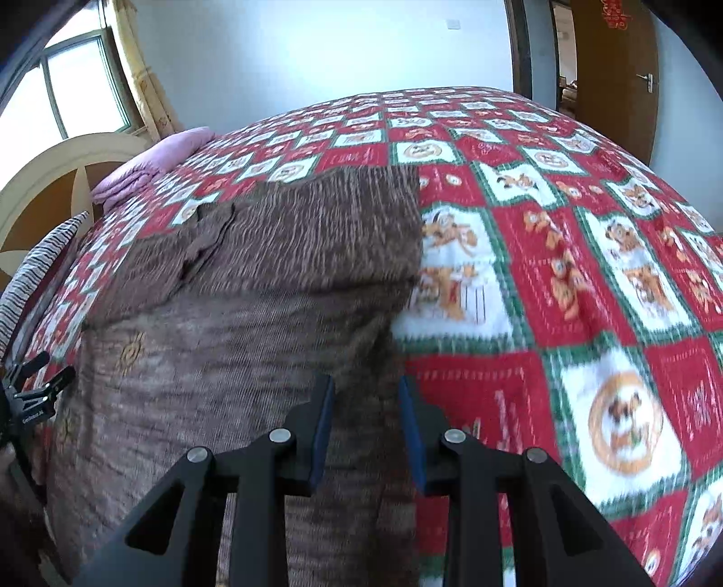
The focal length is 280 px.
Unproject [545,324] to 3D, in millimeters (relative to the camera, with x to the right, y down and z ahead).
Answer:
(104, 8, 135)

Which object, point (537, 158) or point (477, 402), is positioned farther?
point (537, 158)

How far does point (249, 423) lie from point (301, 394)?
33 mm

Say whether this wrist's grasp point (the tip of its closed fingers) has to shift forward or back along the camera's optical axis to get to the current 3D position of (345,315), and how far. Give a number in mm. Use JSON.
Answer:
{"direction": "forward", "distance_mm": 29}

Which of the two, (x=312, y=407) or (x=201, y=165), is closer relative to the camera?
(x=312, y=407)

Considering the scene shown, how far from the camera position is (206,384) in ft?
0.492

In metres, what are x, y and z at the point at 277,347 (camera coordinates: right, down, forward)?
(-0.050, 0.021, 0.155)

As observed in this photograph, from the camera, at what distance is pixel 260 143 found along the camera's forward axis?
1.880 feet

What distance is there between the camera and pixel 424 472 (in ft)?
0.213

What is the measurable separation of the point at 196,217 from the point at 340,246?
277 millimetres

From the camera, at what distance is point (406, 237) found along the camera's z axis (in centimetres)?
19.6

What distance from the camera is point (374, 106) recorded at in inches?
24.09

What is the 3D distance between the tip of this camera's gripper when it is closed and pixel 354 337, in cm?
2.9

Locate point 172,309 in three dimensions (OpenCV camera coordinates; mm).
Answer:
(-175, -1, 211)

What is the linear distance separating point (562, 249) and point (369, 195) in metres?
0.172

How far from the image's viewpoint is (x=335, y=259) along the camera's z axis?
0.190m

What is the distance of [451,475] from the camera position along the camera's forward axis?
0.064m

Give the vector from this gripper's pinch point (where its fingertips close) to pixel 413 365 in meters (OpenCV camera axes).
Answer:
(0.024, -0.009, 0.009)

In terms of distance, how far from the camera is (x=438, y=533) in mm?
84

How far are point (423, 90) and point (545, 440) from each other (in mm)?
1133

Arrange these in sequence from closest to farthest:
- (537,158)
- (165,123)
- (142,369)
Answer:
(142,369), (537,158), (165,123)

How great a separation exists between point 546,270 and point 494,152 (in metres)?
0.225

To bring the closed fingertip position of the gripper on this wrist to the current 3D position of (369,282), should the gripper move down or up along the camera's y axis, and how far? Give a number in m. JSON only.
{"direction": "up", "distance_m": 0.054}

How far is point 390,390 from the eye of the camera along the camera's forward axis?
0.416ft

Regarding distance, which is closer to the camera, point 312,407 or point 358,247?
point 312,407

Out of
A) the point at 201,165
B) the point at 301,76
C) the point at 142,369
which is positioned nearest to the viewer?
the point at 142,369

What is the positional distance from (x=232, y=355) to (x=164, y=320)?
11.0 cm
